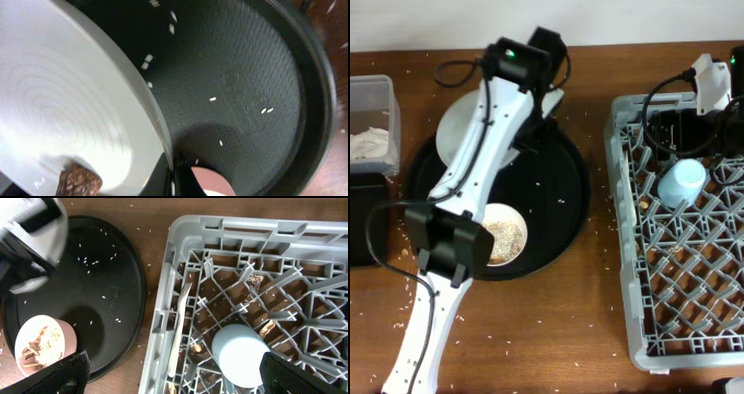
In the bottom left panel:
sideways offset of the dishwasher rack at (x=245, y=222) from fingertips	Right by 0.092 metres.
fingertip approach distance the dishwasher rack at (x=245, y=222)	0.170 metres.
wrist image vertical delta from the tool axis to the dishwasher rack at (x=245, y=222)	Up by 0.063 metres.
